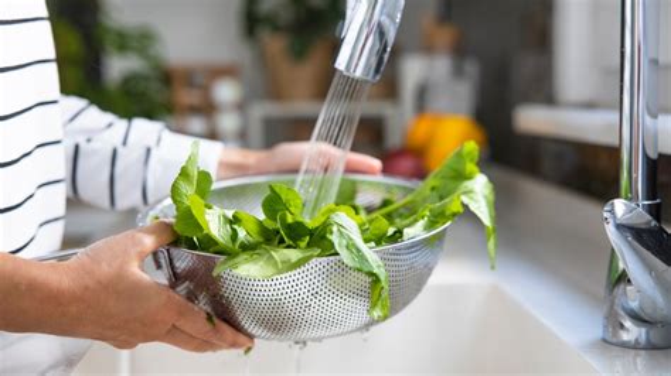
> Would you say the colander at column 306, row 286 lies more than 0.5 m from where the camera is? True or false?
true
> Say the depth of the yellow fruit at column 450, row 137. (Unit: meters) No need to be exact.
1.81 m
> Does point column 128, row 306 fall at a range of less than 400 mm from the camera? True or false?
false
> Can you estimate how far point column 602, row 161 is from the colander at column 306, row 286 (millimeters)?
589 mm
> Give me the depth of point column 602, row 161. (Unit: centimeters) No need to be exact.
146 cm
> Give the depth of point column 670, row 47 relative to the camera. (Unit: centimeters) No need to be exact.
130 cm
